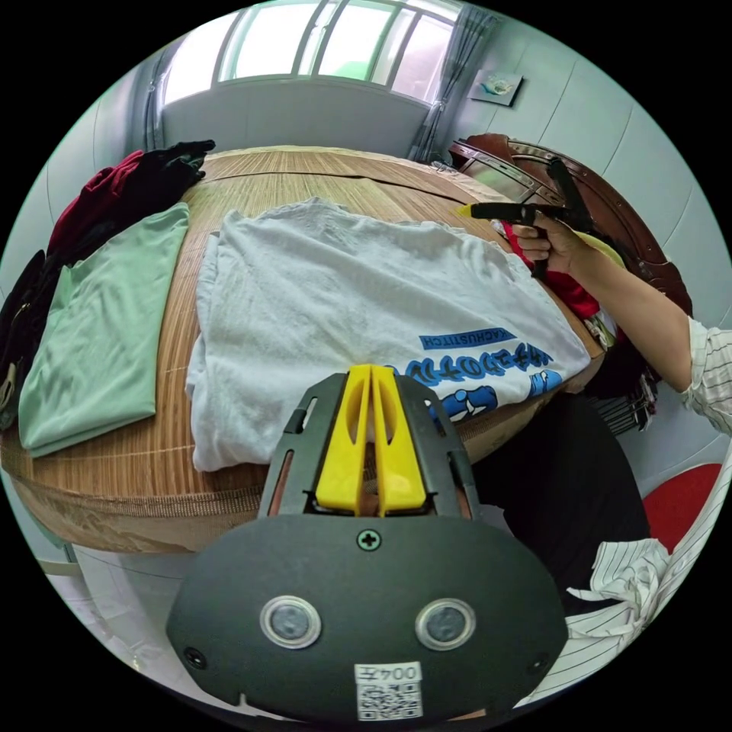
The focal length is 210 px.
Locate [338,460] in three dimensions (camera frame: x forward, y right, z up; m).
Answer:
(0.072, -0.011, -0.031)

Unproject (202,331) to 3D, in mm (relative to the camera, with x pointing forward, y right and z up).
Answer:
(171, -161, 41)

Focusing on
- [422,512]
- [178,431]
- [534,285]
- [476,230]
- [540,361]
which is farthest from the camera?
[476,230]

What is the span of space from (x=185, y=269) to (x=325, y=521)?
0.38 meters

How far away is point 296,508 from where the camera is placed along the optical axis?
0.06 m

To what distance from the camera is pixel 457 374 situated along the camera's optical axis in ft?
0.76

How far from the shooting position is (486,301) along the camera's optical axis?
0.33 meters

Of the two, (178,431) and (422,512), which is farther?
(178,431)

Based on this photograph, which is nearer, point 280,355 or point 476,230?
point 280,355

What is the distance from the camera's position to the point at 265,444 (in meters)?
0.14

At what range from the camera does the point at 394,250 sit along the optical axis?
0.33 meters

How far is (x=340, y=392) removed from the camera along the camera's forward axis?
0.10 m

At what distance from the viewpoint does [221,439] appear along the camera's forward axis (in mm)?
129

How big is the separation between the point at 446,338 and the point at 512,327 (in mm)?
151

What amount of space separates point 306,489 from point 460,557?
0.05 metres

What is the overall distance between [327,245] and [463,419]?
0.29m

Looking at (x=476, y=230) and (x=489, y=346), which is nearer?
(x=489, y=346)

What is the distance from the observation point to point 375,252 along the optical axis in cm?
31.1

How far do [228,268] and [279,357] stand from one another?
0.479 feet

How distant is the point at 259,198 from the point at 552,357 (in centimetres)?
71.7

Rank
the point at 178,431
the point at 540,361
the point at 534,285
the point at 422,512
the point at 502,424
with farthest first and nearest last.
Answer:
the point at 534,285 → the point at 540,361 → the point at 502,424 → the point at 178,431 → the point at 422,512

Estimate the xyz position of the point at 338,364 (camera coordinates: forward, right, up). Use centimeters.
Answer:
(19.8, -2.7, 0.8)

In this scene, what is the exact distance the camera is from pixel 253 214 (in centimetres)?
33.6
